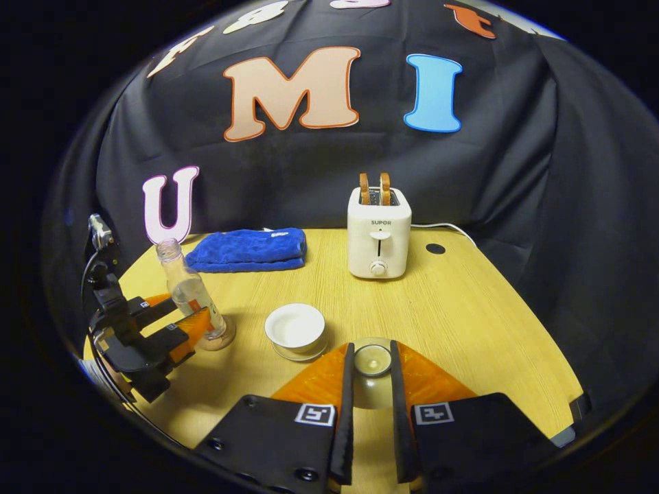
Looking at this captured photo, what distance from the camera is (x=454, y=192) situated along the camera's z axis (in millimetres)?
556

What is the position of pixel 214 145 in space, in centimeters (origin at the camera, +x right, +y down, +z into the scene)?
(-37.9, -35.4, 55.2)

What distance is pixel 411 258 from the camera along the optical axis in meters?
0.524

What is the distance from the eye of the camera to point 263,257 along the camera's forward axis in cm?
52.6

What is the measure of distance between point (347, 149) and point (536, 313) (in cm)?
92.2

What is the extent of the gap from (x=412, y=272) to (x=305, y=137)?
499mm

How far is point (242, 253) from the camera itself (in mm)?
541

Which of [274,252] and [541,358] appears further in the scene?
[274,252]

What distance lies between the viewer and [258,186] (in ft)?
2.139

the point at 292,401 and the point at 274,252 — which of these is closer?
the point at 292,401

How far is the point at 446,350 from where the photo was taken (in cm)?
26.8

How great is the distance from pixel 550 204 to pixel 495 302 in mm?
492

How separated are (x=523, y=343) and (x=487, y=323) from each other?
88 millimetres

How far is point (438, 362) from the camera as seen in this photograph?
25.2 cm

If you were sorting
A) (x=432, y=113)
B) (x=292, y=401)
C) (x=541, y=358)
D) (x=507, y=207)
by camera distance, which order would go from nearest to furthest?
(x=292, y=401) < (x=541, y=358) < (x=432, y=113) < (x=507, y=207)

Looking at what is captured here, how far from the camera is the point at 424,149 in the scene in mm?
518

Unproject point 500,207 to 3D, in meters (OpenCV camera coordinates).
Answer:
(0.527, -0.151, 0.529)

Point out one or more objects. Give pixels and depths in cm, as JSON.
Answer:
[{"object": "bottle", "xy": [193, 298], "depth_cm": 28.6}, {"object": "cup", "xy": [295, 328], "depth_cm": 30.4}, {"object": "lid", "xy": [371, 359], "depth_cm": 11.9}, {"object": "folded blue towel", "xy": [248, 250], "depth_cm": 56.4}, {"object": "white toaster", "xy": [378, 234], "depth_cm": 39.3}]
